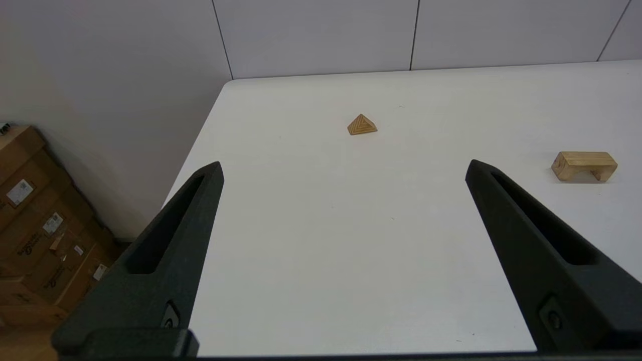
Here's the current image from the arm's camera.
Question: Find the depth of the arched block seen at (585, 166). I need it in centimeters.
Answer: ~42.0 cm

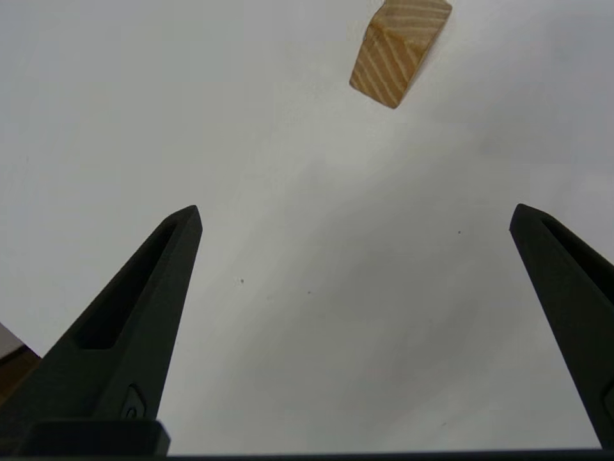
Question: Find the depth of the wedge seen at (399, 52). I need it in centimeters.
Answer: ~16.5 cm

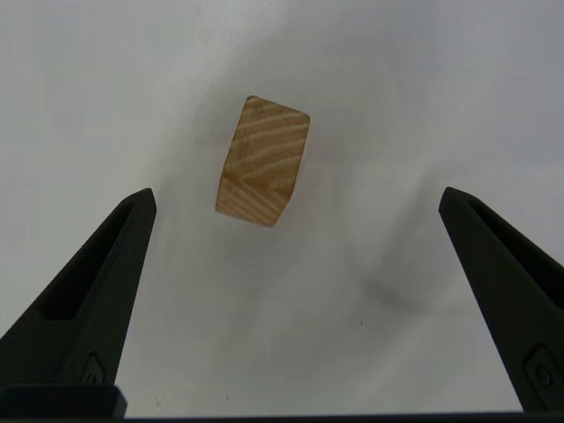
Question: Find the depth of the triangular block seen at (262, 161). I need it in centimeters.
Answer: ~13.2 cm

